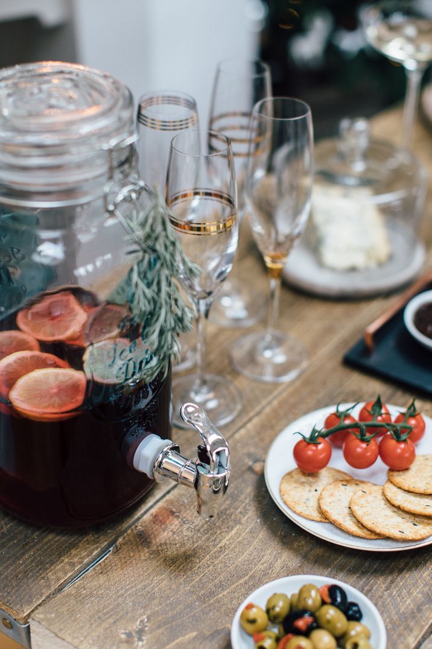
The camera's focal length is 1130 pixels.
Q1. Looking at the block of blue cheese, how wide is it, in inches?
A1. 2.8

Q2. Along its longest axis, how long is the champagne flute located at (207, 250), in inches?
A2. 8.4

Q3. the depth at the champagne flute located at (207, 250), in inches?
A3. 32.6

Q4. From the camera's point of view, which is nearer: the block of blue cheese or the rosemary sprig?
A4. rosemary sprig

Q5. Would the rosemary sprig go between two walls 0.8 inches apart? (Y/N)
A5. N

